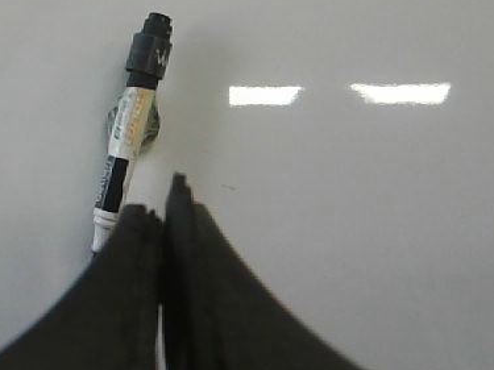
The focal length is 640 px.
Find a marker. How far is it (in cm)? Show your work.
Pixel: (146, 62)
Opposite edges: (93, 250), (160, 15)
Apparent span = sqrt((160 - 93)**2 + (250 - 15)**2) = 244 px
Actual span ~ 13.1 cm
Depth = focal length * actual span / apparent span = 640 * 13.1 / 244 = 34.4 cm
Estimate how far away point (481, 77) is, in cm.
36.1
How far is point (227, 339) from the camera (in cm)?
7.4
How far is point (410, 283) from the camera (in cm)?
35.0
